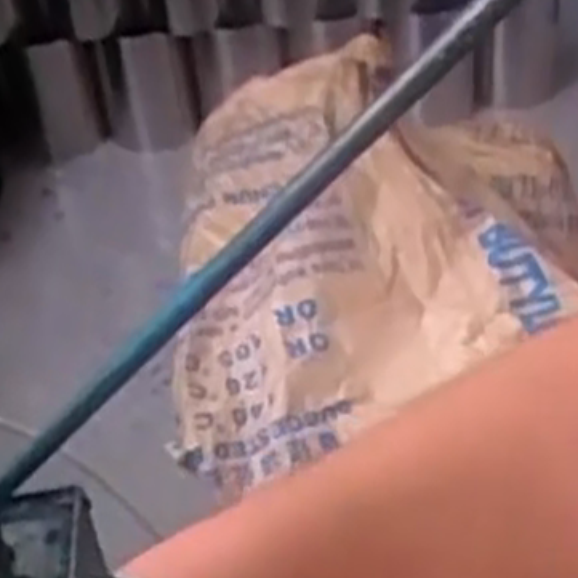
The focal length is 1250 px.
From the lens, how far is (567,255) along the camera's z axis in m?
1.055

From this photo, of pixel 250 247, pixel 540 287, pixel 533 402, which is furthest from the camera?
pixel 540 287

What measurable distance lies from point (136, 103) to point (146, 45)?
0.078 meters

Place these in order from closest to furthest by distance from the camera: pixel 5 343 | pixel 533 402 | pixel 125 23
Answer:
pixel 533 402
pixel 5 343
pixel 125 23

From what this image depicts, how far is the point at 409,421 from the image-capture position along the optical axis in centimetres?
36.4

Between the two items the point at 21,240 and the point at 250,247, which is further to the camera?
the point at 21,240

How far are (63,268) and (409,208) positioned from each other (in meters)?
0.692

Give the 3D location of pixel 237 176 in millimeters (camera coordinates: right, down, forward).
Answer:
(-42, -94, 1069)

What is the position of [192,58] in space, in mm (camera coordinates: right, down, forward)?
(-120, -293, 1629)

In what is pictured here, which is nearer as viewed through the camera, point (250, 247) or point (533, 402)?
point (533, 402)

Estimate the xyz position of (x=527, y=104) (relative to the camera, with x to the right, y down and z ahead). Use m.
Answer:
(0.329, -0.254, 1.716)

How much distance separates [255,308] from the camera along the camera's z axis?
3.137 ft

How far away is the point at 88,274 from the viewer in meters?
1.557

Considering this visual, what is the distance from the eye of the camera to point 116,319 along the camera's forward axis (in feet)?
4.828

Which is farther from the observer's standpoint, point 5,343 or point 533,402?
point 5,343

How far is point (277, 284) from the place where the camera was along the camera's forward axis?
0.950 metres

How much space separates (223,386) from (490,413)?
22.69 inches

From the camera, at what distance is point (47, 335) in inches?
57.06

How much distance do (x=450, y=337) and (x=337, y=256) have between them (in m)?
0.107

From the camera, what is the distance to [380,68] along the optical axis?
3.594 ft

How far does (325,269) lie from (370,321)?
2.04 inches

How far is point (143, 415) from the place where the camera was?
4.040 feet

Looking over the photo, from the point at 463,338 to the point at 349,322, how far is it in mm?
86
